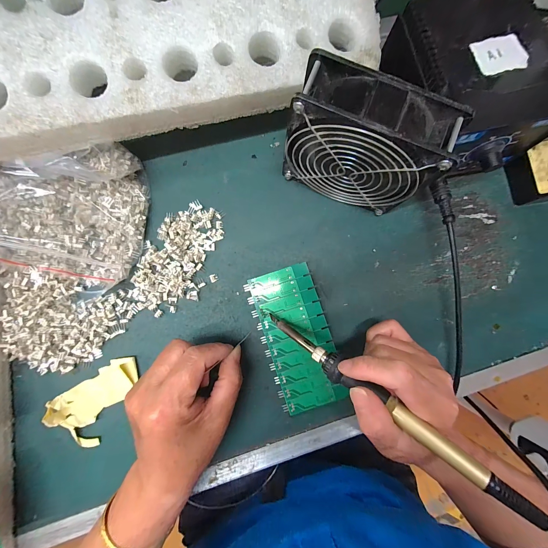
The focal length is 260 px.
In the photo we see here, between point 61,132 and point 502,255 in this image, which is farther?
point 502,255

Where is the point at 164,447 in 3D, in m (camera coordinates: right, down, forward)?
(-0.075, 0.119, 0.184)

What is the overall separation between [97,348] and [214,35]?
0.299m

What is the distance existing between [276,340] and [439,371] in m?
0.140

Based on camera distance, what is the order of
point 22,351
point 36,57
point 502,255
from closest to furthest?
point 36,57, point 22,351, point 502,255

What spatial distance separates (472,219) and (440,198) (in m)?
0.073

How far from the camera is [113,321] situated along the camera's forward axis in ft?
0.866

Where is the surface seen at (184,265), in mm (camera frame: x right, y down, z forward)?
(-91, -9, 265)

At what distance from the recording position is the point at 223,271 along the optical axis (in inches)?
10.76

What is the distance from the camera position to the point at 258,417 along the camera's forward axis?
268 millimetres

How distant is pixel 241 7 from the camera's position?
200mm

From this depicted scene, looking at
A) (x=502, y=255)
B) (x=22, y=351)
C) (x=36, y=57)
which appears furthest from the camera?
(x=502, y=255)

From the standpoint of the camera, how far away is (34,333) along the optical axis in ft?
0.821

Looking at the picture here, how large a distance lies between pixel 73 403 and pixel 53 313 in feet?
0.282

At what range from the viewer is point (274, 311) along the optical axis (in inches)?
10.45

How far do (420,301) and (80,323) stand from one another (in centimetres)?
34.7

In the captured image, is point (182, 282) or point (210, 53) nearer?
point (210, 53)

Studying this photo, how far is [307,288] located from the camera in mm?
264

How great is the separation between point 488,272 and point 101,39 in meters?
0.414

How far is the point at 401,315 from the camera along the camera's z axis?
0.276 metres

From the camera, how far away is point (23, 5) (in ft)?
0.614

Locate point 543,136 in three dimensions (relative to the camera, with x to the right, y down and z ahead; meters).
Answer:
(0.250, -0.127, 0.230)
